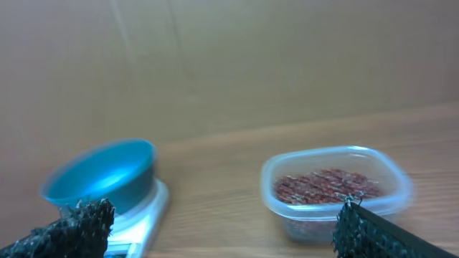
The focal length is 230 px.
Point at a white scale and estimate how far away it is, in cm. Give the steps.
Pixel: (134, 226)
Endpoints: (122, 214), (155, 229)
Span in the image = sqrt((155 - 122)**2 + (229 - 214)**2) = 36 px
Real span ~ 5.5 cm
Distance = focal length * real span / span in the image = 230 * 5.5 / 36 = 35.1 cm
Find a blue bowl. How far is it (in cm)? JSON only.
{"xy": [109, 173], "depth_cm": 44.5}
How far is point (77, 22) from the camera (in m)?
0.58
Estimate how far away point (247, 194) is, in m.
0.39
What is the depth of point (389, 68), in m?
0.54
